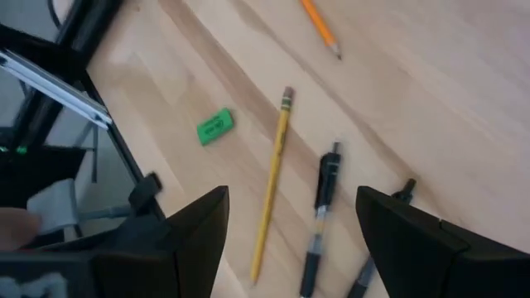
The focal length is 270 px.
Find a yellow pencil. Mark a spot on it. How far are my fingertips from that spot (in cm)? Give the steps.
Where the fingertips would meet: at (291, 195), depth ≈ 10.9 cm
Yellow pencil: at (290, 92), depth ≈ 23.8 cm
Forward = object depth - fingertip depth = 23.8 - 10.9 = 12.9 cm
Right of the fingertips ≈ 1.1 cm
Down from the fingertips ≈ -7.0 cm
Total distance = √(forward² + right² + down²) = √(12.9² + 1.1² + (-7.0)²) = 14.7 cm
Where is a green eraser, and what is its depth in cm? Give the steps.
Pixel: (218, 124)
Edges: (209, 118), (220, 135)
Span in pixels = √((220 - 209)² + (135 - 118)²) = 20 px
Real span ≈ 2.1 cm
Distance from the camera = focal length × real span / span in pixels = 270 × 2.1 / 20 = 28.4 cm
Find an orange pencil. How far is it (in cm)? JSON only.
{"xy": [330, 40], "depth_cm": 22.2}
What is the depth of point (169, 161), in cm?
31.1
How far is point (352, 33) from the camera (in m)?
0.217
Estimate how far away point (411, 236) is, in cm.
7.1
